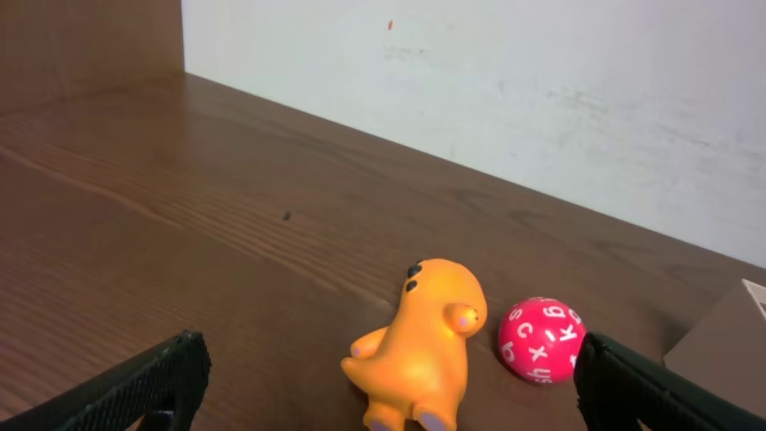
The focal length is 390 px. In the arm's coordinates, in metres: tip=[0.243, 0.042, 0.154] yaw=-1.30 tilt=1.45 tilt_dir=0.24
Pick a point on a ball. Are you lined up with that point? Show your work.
Ball: pixel (541, 334)
Spot straight below the gripper: below the picture
Gap right in the picture ≈ 0.144 m
Gap up in the picture ≈ 0.127 m
Picture right, in the arm's axes = (cos(yaw), sin(yaw)) = (cos(-1.30), sin(-1.30)) = (0.267, -0.964)
Picture up, in the arm's axes = (-sin(yaw), cos(yaw)) = (0.964, 0.267)
Move = gap right · picture right + gap up · picture up = 0.144 · (0.267, -0.964) + 0.127 · (0.964, 0.267) = (0.161, -0.105) m
Goal = tip + move = (0.243, 0.042) + (0.161, -0.105) = (0.404, -0.063) m
Distance to move = √(0.161² + (-0.105)²) = 0.192 m
Lined up (within 0.02 m)? 0.192 ≥ 0.02, so no
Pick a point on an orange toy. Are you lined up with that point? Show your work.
Orange toy: pixel (408, 364)
Spot straight below the gripper: below the picture
Gap right in the picture ≈ 0.039 m
Gap up in the picture ≈ 0.077 m
Picture right, in the arm's axes = (cos(yaw), sin(yaw)) = (cos(-1.30), sin(-1.30)) = (0.267, -0.964)
Picture up, in the arm's axes = (-sin(yaw), cos(yaw)) = (0.964, 0.267)
Move = gap right · picture right + gap up · picture up = 0.039 · (0.267, -0.964) + 0.077 · (0.964, 0.267) = (0.085, -0.017) m
Goal = tip + move = (0.243, 0.042) + (0.085, -0.017) = (0.328, 0.025) m
Distance to move = √(0.085² + (-0.017)²) = 0.087 m
Lined up (within 0.02 m)? 0.087 ≥ 0.02, so no
